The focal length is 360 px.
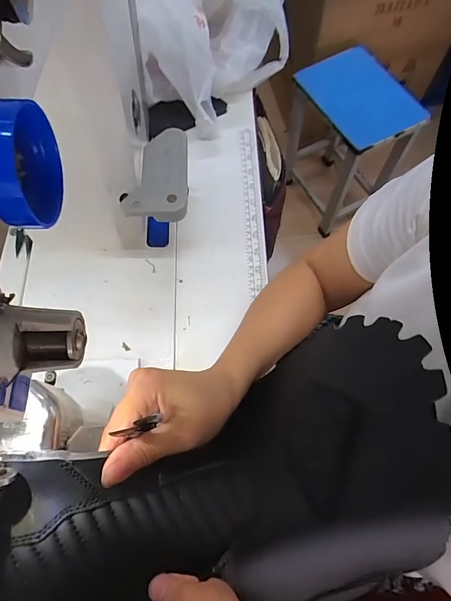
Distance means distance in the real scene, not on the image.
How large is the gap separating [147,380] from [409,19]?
4.309 ft

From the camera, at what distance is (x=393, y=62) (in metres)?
1.147

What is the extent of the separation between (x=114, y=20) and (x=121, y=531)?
0.488m

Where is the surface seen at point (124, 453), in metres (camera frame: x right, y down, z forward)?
(-0.061, 0.093, 0.221)

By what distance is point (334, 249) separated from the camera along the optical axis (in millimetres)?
371

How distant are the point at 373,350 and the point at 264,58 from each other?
0.505 meters

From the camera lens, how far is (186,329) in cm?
43.7

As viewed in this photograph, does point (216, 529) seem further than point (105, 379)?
No

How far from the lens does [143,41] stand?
0.496m

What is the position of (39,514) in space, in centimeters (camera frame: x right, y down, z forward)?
(-10.3, 11.9, 20.1)

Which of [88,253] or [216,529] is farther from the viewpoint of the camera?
[88,253]

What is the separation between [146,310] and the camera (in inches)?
17.18

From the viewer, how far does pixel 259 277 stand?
455 mm

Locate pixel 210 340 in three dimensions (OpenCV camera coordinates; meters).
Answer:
(-0.018, 0.048, 0.432)

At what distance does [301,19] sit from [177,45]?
0.926 m

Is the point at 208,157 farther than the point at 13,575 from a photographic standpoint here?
Yes

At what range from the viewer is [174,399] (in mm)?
239

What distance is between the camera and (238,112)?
556mm

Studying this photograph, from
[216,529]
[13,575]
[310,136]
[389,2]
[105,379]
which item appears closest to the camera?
[13,575]

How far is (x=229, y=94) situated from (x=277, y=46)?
3.73 inches

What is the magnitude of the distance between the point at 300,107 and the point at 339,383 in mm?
1123

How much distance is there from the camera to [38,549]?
0.194 metres

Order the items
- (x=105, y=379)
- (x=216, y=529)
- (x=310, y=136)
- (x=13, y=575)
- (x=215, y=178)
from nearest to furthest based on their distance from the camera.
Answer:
(x=13, y=575)
(x=216, y=529)
(x=105, y=379)
(x=215, y=178)
(x=310, y=136)
